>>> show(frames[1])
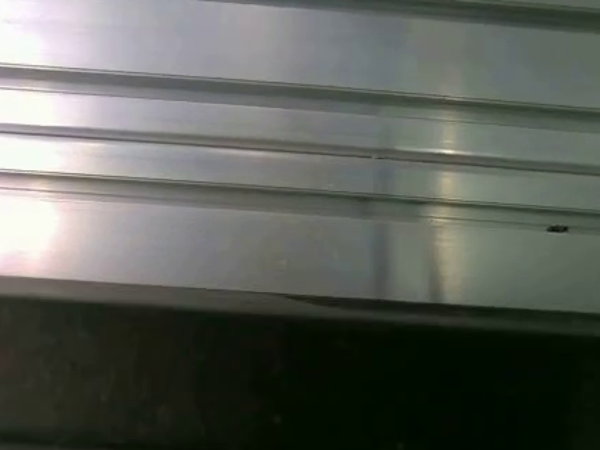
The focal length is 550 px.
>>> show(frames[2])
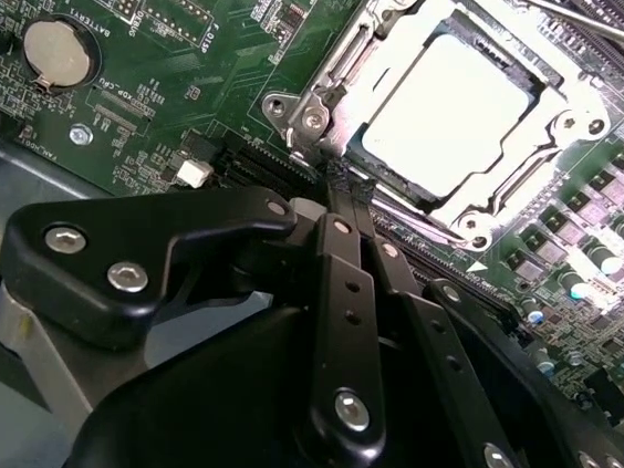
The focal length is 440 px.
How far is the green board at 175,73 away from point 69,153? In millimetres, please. 51
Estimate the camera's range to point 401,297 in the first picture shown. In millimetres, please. 216
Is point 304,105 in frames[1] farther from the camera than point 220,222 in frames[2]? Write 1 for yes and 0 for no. 1
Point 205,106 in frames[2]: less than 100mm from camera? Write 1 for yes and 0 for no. 0
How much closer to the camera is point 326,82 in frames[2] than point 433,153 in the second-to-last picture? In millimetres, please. 85
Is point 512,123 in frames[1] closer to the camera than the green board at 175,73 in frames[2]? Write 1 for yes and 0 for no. 0
